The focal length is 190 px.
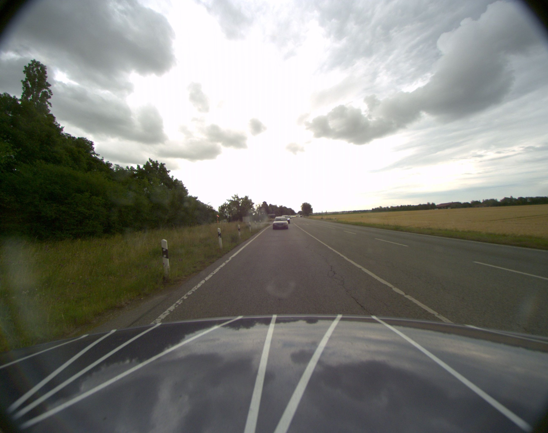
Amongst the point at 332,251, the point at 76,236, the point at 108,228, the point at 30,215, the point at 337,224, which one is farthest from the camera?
the point at 337,224

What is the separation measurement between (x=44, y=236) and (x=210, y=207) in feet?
77.2

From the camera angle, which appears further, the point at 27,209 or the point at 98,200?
the point at 98,200

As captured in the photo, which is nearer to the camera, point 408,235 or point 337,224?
point 408,235

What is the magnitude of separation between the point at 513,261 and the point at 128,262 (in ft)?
42.8

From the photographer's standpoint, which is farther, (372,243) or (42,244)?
(42,244)

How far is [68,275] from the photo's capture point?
5453mm

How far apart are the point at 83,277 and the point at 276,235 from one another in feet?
40.6

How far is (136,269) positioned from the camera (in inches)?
257

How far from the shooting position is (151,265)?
728 cm

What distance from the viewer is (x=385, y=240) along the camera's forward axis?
11448 millimetres

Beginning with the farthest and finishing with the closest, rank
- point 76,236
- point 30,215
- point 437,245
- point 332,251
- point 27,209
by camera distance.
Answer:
point 76,236 > point 30,215 > point 27,209 > point 437,245 > point 332,251

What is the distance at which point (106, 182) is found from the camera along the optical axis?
14066 mm

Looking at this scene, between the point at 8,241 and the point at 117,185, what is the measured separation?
7357 mm

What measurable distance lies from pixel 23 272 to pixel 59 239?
7.87m

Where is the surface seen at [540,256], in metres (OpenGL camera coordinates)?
(9.22, -1.33, -6.69)

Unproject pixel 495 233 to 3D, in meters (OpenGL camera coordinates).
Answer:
(14.79, -0.97, -12.89)

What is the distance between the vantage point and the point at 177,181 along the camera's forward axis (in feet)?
113

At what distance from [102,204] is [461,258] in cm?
2050

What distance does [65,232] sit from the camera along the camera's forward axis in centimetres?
1245

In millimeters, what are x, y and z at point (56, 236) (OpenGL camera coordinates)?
(-13603, -1116, -12000)

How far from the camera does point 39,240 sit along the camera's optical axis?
1139 cm

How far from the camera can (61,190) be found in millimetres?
12658
